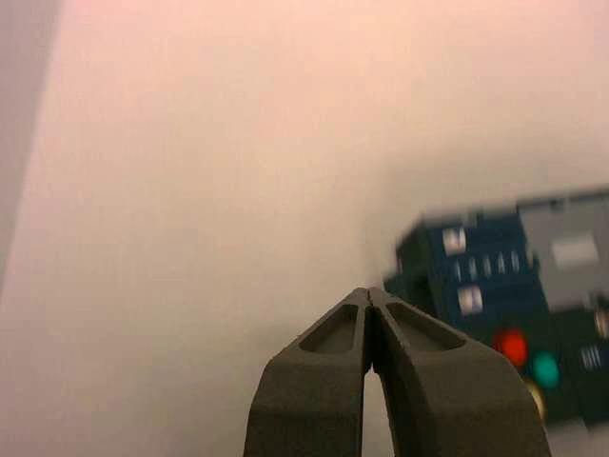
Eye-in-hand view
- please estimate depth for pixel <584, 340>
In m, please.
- 0.355 m or so.
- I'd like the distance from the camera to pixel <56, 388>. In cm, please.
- Roughly 40.9 cm from the viewpoint.
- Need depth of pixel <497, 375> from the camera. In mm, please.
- 74 mm or so.
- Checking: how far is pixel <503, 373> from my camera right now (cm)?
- It's about 7.4 cm away.
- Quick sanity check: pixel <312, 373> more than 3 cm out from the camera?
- yes
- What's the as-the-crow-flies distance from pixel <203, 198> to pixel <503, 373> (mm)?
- Roughly 427 mm in a straight line.
